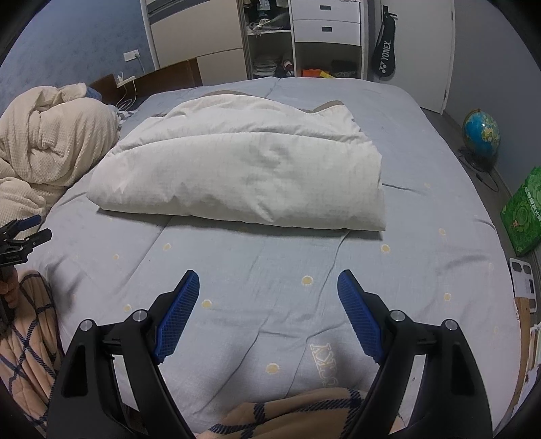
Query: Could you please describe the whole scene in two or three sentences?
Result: A bed with a grey-blue sheet fills most of the view, with a white cloth lying across its far half and cream and plaid fabrics near the edges. Two black gripper fingers with blue tips reach in from the bottom, and part of another similar gripper shows at the left edge. Behind the bed are pale cabinets and drawers, and a globe stands by the wall on the right.
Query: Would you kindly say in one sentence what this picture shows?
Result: The picture shows a black gripper with blue fingertips held over a bed that has a grey-blue sheet and a rumpled white cloth on it.
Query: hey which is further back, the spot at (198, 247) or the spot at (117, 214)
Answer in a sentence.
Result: Between the spot at (198, 247) and the spot at (117, 214), the greater distance from the camera belongs to the spot at (117, 214).
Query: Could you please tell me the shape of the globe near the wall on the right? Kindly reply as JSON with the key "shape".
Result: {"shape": "sphere"}
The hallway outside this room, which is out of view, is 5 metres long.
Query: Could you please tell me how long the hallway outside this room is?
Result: The hallway is 5 metres long.
